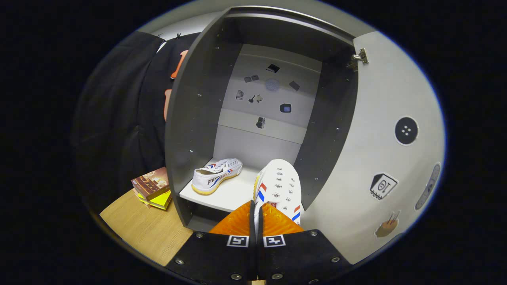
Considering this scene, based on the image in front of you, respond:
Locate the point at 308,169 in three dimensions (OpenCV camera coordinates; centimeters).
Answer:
(15.7, 7.4, 37.0)

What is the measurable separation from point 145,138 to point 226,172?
0.75 meters

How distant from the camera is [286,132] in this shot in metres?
0.48

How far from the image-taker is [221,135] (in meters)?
0.48

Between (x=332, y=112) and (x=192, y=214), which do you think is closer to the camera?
(x=332, y=112)

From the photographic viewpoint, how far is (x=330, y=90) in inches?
12.34

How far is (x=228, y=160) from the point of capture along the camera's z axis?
1.232 feet

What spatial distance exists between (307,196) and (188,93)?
0.41 meters

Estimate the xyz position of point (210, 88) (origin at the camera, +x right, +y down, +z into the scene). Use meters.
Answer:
(-0.127, -0.186, 0.300)

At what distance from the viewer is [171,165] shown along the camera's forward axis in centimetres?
22.8

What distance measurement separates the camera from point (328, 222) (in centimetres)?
16.8

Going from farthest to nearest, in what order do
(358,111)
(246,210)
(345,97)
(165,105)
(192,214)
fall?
(165,105) → (192,214) → (345,97) → (358,111) → (246,210)

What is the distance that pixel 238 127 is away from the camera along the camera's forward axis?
0.47m

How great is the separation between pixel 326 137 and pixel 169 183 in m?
0.41

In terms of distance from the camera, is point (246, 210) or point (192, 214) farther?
point (192, 214)

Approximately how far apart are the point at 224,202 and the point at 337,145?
304 mm

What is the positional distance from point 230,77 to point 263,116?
0.727ft

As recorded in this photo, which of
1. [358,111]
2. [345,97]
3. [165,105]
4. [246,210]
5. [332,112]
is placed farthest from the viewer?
[165,105]

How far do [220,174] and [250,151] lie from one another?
208mm

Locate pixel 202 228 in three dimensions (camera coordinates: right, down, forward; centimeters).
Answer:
(-18.0, 31.0, 32.5)

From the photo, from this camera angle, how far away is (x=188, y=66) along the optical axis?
17.5cm

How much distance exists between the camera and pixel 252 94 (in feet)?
1.46

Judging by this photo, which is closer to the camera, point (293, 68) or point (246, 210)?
point (246, 210)
